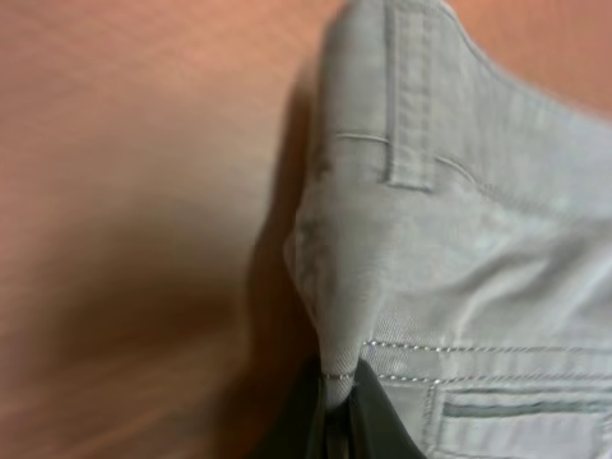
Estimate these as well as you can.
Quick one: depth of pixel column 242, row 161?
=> Estimated at 14.2 cm.
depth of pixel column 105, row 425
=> Looks like 12.9 cm.
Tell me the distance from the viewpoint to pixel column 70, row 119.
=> About 13.6 cm.
